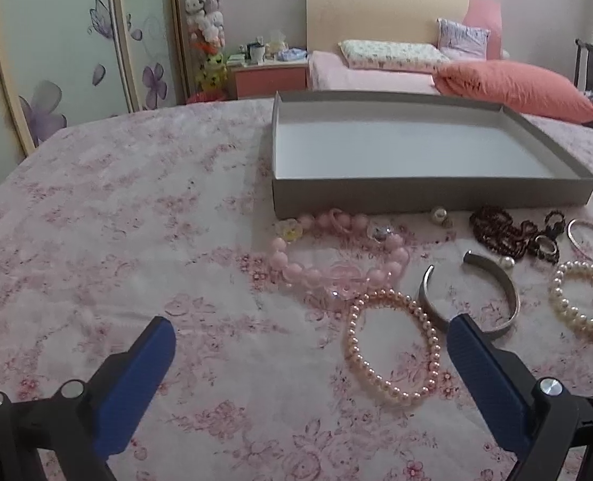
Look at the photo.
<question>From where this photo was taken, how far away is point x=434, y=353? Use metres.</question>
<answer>Close to 0.152 metres.</answer>
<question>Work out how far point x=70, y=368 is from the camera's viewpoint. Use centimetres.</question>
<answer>The depth is 14.8 centimetres.</answer>
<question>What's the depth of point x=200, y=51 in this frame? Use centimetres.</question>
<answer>Maybe 181.4 centimetres.</answer>
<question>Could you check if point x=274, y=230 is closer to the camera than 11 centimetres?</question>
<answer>No.</answer>
